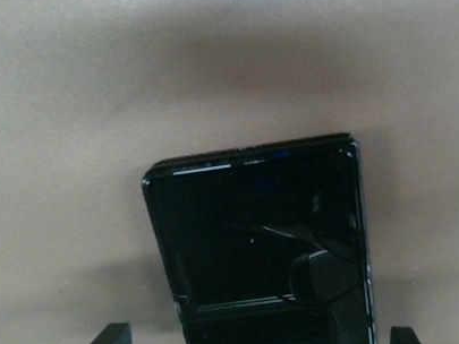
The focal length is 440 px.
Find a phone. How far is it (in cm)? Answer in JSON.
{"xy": [260, 225], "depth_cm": 14.7}
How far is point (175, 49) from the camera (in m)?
0.13
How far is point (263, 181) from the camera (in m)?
0.14
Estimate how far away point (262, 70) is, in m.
0.14
